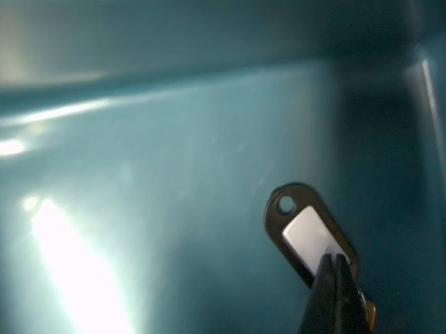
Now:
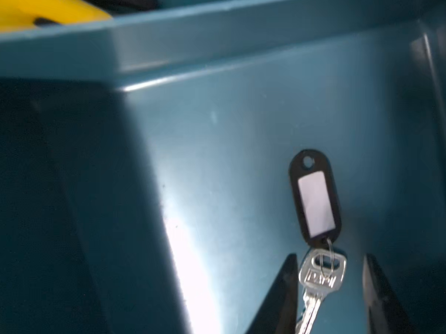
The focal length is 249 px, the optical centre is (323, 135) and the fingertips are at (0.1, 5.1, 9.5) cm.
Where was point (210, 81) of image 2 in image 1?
[126, 114]
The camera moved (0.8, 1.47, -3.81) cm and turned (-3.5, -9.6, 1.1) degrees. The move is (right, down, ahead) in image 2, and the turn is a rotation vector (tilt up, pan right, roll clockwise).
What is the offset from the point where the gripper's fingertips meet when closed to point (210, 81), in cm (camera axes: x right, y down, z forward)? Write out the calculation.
In image 1: (126, 114)
Lens distortion: small
Corrected for the turn = (126, 114) rotated by (3.5, 9.6, -1.1) degrees = (185, 105)
Parallax in x = 185 - 210 = -25 px
Pixels from centre = 185 - 323 = -138 px
Depth = (focal length * move right - pixels from centre * move ahead) / parallax = (249 * 0.8 - (-138) * (-3.81)) / (-25) = (199.2 - 525.78) / (-25) = -326.58 / (-25) = 13.1 cm
Right of the camera: about -6.0 cm
Down from the camera: about -2.7 cm
Offset = (right, down, depth) - fingertips = (-6.0, -2.7, 13.1) - (0.1, 5.1, 9.5) = (-6.1, -7.8, 3.6) cm
If I closed now, would that point be between the fingertips? no
